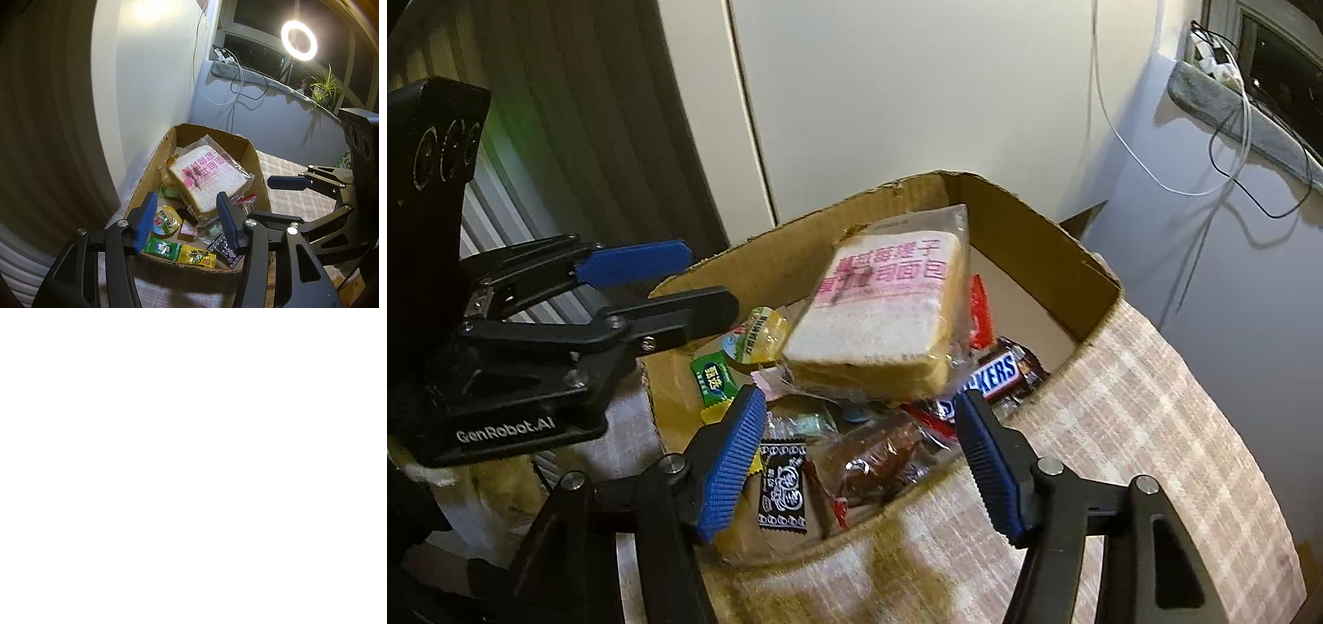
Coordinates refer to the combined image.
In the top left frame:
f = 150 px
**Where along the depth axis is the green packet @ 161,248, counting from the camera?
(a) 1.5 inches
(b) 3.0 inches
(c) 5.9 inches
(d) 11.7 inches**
(c)

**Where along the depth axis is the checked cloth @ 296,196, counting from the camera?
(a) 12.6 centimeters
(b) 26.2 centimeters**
(b)

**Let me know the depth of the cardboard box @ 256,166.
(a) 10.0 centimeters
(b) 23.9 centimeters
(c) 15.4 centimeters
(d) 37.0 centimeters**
(b)

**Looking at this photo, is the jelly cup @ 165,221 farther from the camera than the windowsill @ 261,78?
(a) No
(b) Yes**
(a)

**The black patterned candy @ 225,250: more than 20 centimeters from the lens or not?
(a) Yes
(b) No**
(b)

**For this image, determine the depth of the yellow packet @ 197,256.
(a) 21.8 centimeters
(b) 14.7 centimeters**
(b)

